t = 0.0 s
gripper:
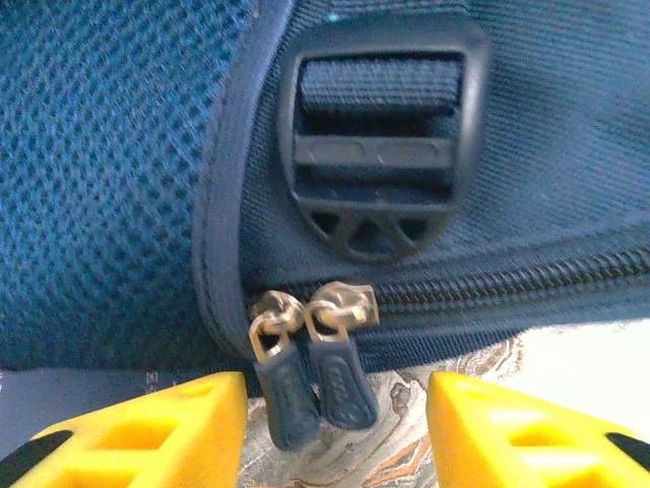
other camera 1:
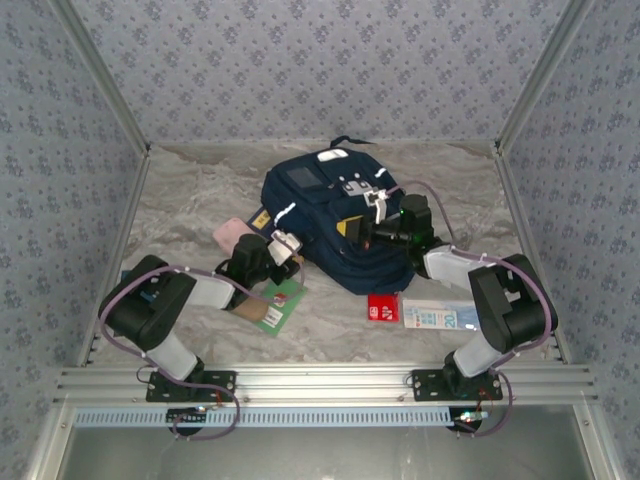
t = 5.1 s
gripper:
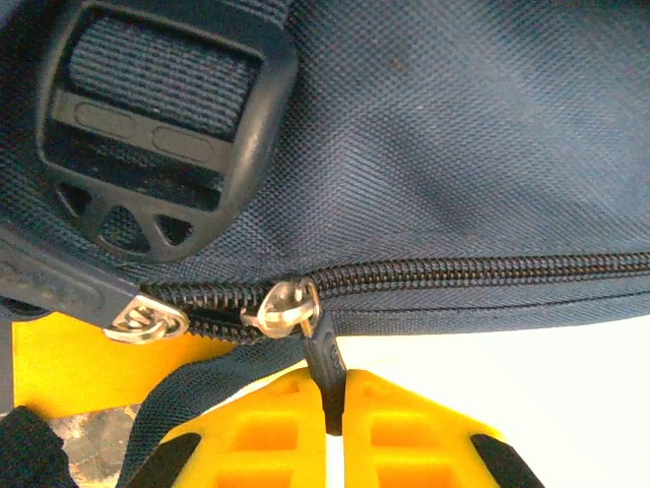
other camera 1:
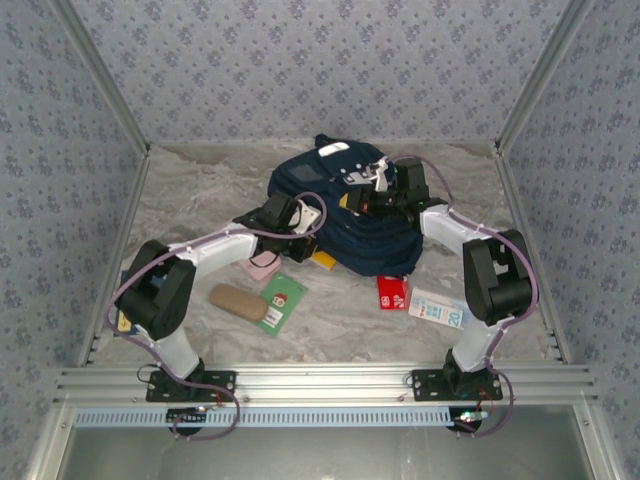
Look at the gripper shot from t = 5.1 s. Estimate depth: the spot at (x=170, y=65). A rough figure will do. I'd say 63 mm.
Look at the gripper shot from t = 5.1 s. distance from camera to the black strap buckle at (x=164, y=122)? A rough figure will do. Estimated at 66 mm.
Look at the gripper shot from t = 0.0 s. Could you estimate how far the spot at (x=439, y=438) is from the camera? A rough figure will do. The camera is 84 mm from the spot at (x=439, y=438).
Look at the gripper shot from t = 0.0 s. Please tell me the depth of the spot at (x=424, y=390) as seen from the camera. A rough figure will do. 131 mm, roughly.
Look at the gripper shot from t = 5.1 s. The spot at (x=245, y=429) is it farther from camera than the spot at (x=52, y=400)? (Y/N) N
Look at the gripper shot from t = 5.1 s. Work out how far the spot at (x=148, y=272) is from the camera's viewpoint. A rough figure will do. 85 mm.
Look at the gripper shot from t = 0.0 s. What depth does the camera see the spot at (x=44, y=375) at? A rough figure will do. It's roughly 145 mm from the lens.
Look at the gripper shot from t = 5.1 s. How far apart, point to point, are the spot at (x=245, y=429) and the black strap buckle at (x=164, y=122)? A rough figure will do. Close to 54 mm.
